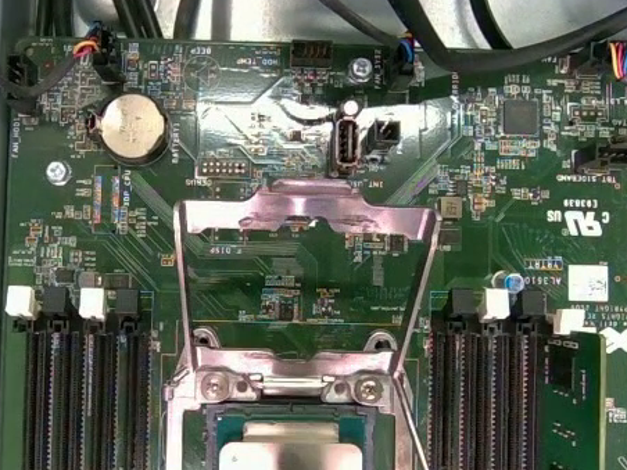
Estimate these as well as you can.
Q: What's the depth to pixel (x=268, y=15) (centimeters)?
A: 19.4
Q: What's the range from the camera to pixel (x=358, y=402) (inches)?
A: 6.5
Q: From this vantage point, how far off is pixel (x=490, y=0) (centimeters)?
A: 20.0
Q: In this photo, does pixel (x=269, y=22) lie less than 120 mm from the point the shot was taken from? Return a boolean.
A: False
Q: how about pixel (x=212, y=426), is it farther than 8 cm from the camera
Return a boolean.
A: True
